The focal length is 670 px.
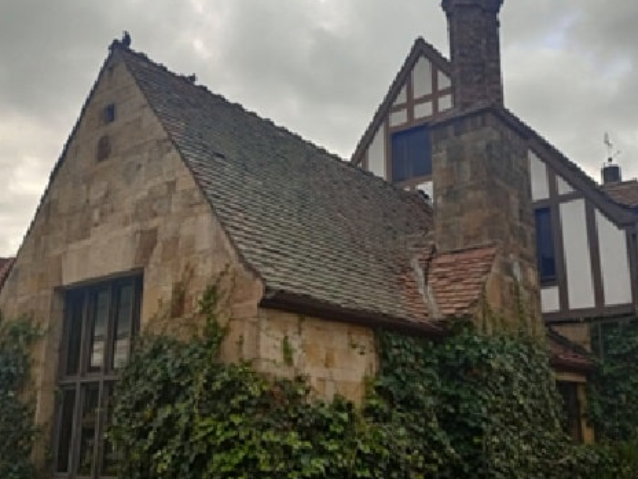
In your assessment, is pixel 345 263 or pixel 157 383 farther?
pixel 345 263

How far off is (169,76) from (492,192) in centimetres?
538

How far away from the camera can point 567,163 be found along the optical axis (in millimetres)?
13281

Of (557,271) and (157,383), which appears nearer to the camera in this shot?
(157,383)

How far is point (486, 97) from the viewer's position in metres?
11.7

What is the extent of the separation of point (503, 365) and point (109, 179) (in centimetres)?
593

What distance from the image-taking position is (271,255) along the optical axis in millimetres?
7820

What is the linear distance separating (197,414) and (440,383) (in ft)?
11.6

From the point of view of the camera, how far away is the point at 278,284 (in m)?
7.20

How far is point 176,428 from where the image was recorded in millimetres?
6818

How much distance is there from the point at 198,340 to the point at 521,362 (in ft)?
16.1

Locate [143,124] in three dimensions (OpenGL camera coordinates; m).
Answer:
(-2.32, 1.52, -9.03)

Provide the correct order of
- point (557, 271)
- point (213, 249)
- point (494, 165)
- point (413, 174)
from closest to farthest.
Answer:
point (213, 249) < point (494, 165) < point (557, 271) < point (413, 174)

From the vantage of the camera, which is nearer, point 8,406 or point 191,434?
point 191,434

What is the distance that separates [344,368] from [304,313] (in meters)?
0.89

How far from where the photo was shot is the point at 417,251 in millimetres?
11364

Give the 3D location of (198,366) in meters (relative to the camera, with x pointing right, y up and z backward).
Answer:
(-1.24, -1.32, -7.01)

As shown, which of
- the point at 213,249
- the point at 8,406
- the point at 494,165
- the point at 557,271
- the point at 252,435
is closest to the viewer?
the point at 252,435

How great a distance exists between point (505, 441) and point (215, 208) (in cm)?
478

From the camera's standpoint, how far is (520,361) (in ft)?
31.6

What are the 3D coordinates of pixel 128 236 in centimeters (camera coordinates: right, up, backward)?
(-242, 4, -868)

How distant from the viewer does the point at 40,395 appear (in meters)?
8.96

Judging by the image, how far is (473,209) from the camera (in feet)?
35.5
